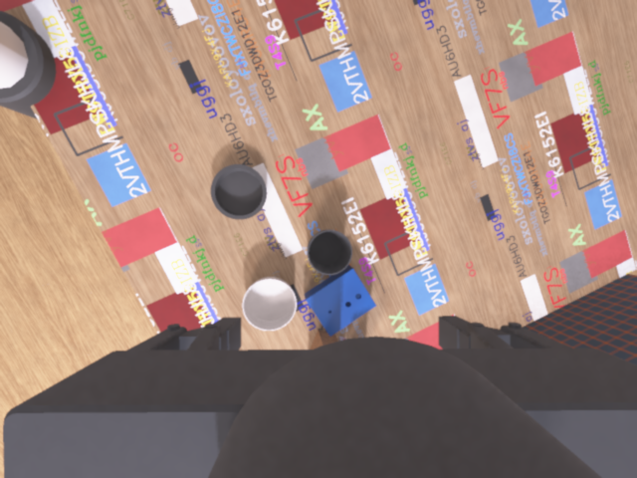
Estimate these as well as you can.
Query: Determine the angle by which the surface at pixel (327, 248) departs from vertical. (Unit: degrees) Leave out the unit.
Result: 90
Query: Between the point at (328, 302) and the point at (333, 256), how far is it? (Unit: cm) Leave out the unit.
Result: 6
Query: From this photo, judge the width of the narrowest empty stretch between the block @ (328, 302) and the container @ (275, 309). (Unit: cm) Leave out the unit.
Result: 1
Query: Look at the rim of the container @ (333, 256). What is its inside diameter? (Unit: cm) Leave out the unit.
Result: 5
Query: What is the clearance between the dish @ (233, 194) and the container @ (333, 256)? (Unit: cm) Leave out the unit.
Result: 7
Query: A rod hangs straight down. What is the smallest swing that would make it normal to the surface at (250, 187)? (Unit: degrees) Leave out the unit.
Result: 0
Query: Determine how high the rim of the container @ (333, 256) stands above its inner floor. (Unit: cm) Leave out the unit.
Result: 4
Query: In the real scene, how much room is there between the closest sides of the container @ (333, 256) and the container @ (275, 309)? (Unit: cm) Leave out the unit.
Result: 4
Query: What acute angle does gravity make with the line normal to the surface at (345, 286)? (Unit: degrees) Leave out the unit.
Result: 0
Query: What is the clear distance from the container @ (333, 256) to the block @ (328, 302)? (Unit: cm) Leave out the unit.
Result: 1
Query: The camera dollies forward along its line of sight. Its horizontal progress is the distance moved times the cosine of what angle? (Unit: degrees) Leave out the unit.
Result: 80
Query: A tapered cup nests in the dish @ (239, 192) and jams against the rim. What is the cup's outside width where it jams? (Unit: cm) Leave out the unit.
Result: 5
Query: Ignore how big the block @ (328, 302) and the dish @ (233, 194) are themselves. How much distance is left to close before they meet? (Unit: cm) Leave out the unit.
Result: 12
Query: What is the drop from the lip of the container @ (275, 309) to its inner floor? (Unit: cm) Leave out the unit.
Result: 2
